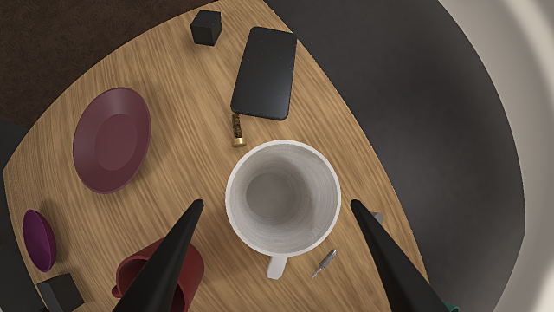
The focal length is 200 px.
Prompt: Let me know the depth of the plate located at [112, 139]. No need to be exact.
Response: Around 0.21 metres

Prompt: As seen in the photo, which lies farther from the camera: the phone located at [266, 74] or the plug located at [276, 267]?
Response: The phone

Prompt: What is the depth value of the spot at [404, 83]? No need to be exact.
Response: Around 1.30 metres

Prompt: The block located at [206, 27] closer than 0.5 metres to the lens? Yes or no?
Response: Yes

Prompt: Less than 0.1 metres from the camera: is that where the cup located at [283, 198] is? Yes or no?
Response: No

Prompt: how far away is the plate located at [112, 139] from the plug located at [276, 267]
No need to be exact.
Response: Around 0.28 metres

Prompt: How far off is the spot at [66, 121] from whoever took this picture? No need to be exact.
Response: Around 0.20 metres

